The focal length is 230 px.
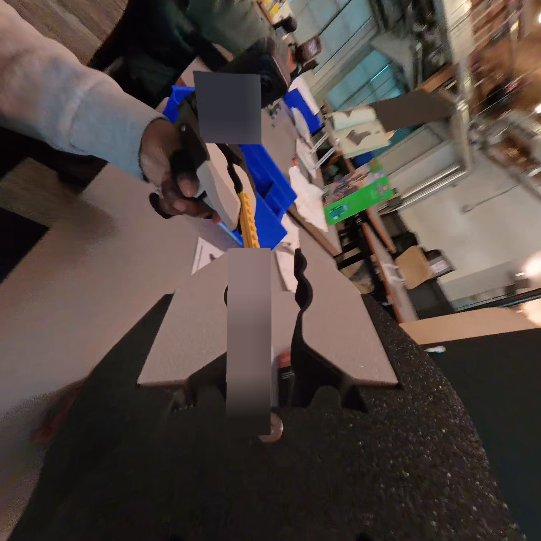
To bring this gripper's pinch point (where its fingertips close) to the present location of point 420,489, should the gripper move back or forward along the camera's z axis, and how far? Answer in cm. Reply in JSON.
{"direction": "back", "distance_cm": 10.2}

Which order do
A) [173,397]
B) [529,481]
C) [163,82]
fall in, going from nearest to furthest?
[173,397], [529,481], [163,82]

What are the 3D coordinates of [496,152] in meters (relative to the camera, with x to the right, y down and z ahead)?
(4.308, -2.247, 4.335)

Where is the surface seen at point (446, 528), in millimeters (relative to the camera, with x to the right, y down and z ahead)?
(29, 42, 37)

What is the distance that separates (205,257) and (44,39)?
0.285 m

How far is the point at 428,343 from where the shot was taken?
0.398 meters

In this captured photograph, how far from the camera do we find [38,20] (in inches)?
44.74

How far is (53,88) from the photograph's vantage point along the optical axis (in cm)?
21.8

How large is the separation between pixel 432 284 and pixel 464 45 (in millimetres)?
3840

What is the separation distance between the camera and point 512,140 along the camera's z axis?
3.908 meters

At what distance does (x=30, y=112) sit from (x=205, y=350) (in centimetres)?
32.2

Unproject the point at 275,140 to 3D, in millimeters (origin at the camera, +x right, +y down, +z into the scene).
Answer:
(20, -507, 882)

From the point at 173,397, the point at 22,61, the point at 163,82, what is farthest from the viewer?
the point at 163,82

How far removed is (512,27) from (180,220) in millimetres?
5270

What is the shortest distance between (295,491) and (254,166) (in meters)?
0.595

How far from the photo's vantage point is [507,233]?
13.204 ft

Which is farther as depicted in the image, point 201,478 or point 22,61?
point 22,61

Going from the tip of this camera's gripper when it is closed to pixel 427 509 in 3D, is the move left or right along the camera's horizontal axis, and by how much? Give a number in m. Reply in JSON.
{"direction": "right", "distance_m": 0.029}

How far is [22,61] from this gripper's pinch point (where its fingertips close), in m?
0.301

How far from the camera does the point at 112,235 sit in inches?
11.11

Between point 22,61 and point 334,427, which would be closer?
point 334,427

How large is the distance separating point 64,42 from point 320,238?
1720mm

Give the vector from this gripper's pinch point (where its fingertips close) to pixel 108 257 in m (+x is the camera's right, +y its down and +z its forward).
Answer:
(-0.190, -0.005, 0.124)

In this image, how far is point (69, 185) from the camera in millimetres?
929

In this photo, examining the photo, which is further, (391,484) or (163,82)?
(163,82)

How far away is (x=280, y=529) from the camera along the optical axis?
3.7 cm

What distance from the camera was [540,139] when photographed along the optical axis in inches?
110.66
